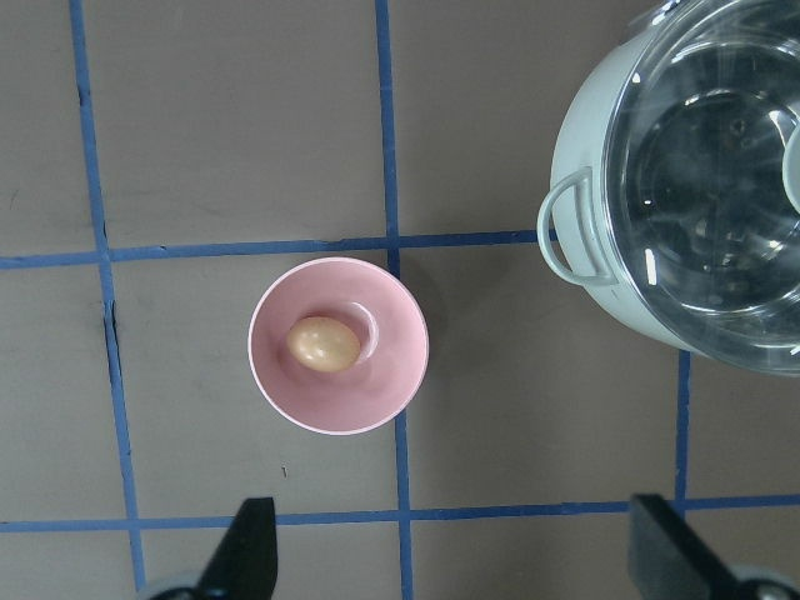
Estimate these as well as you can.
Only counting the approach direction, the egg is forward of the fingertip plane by 286 millimeters.
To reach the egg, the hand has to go left.
